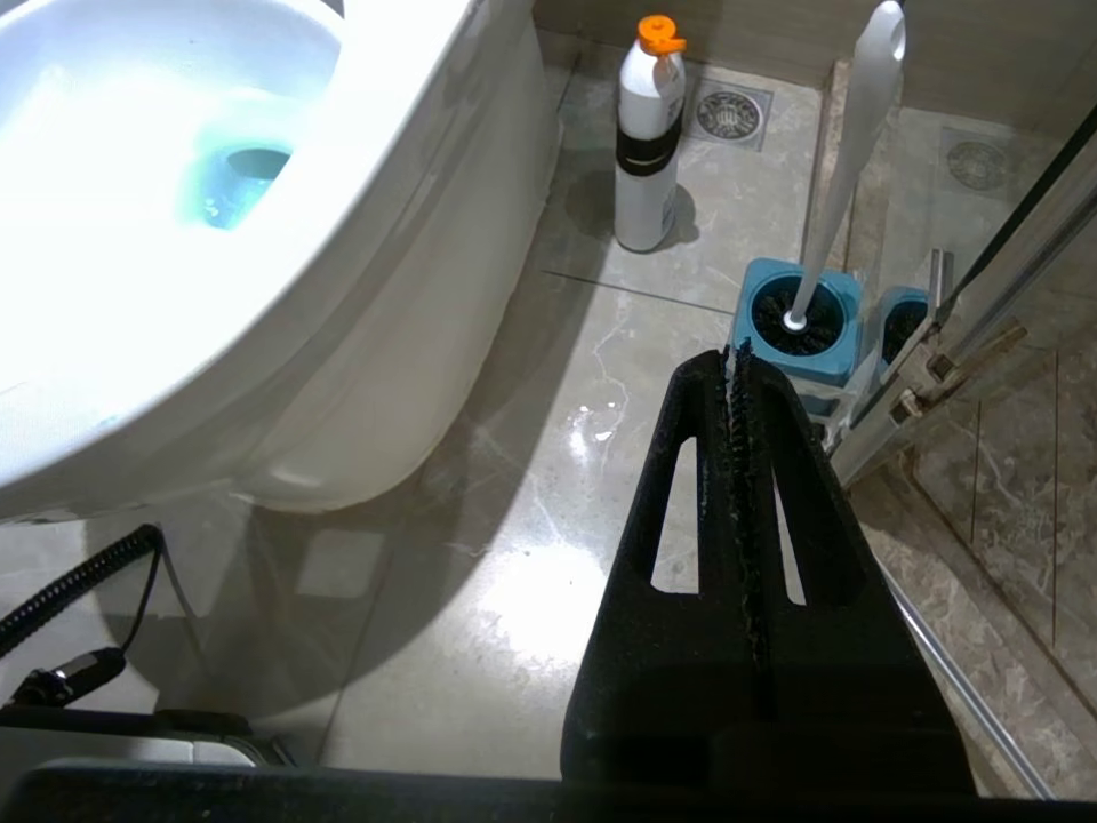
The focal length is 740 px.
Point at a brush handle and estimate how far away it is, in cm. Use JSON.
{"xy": [875, 78], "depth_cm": 39.4}
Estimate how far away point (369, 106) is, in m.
0.39
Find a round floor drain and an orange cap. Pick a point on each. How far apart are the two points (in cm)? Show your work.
Round floor drain: pixel (728, 116), depth ≈ 92.8 cm
Orange cap: pixel (663, 44), depth ≈ 59.7 cm
Difference in the image plane ≈ 11.7 cm
Depth difference = 92.8 - 59.7 = 33.1 cm
Distance = sqrt(difference in the image plane^2 + depth difference^2) = sqrt(11.7^2 + 33.1^2) = 35.1 cm
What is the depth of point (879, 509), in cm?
68.2
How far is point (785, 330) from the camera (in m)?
0.62
